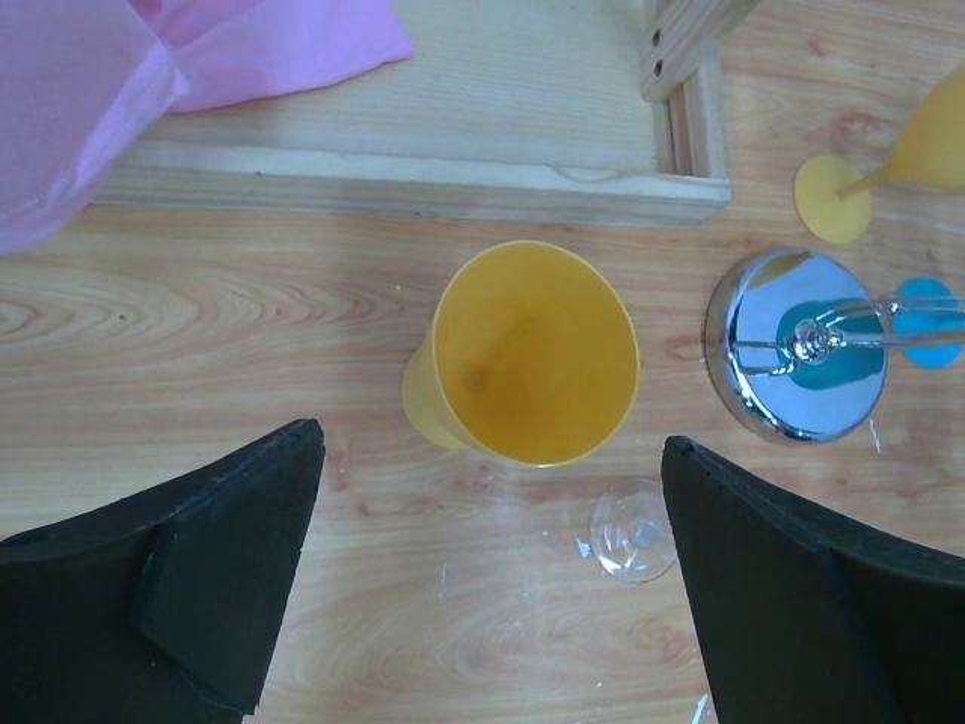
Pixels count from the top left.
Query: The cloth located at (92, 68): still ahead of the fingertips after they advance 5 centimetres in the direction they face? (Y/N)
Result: Y
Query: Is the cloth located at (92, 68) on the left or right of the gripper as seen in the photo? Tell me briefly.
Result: Hmm, left.
